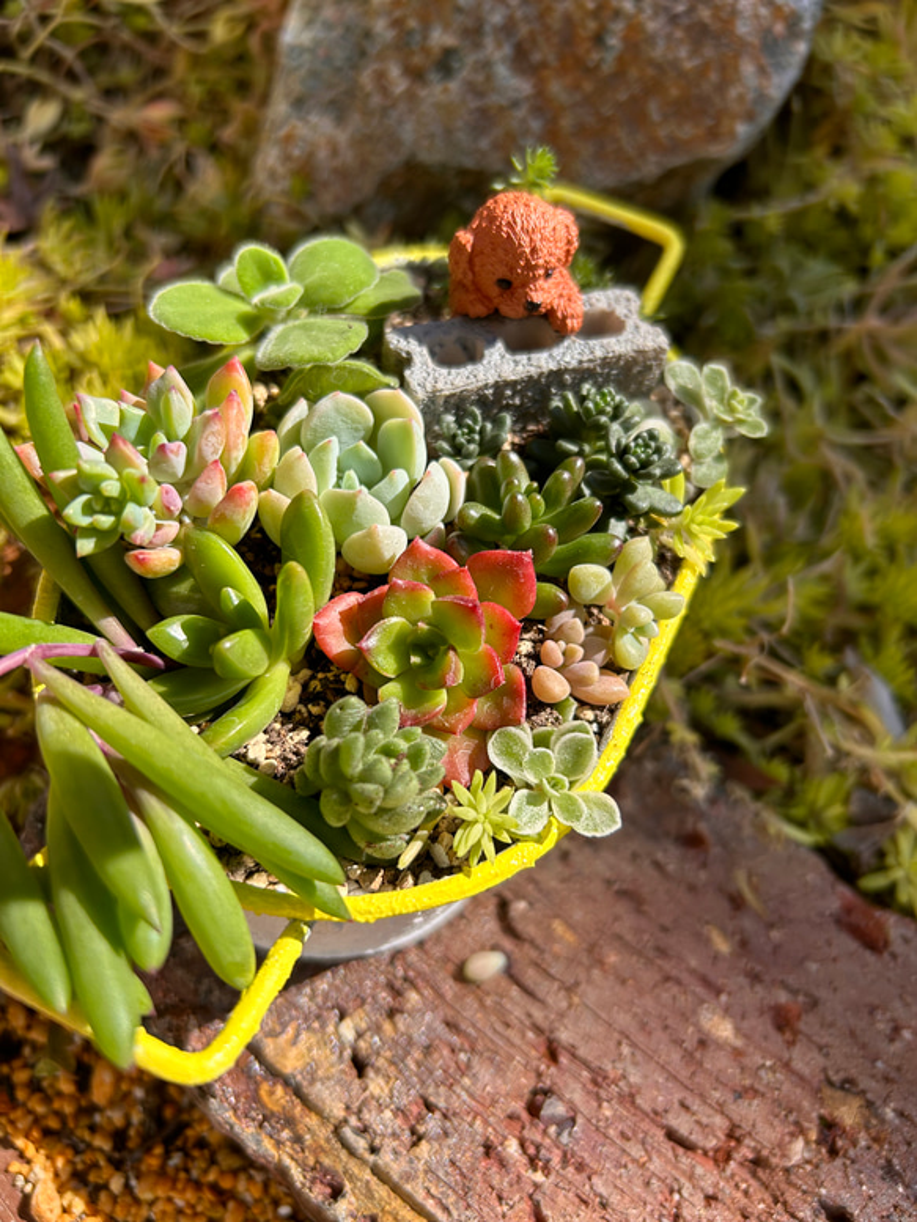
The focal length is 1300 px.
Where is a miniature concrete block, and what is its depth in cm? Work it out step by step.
Location: (526, 359)
Endpoints: (390, 368), (667, 343)
Size in pixels = sqrt((667 - 390)^2 + (368 - 343)^2) = 278 px
Real size ≈ 4.8 cm
Depth = focal length * real size / size in pixels = 1300 * 4.8 / 278 = 22.4 cm
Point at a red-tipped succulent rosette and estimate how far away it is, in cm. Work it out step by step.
Location: (438, 637)
Endpoints: (313, 629), (518, 642)
Size in pixels = sqrt((518 - 313)^2 + (642 - 629)^2) = 205 px
Real size ≈ 3.1 cm
Depth = focal length * real size / size in pixels = 1300 * 3.1 / 205 = 19.7 cm
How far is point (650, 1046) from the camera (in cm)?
23.0
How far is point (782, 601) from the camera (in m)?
0.27
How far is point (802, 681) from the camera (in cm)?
26.2
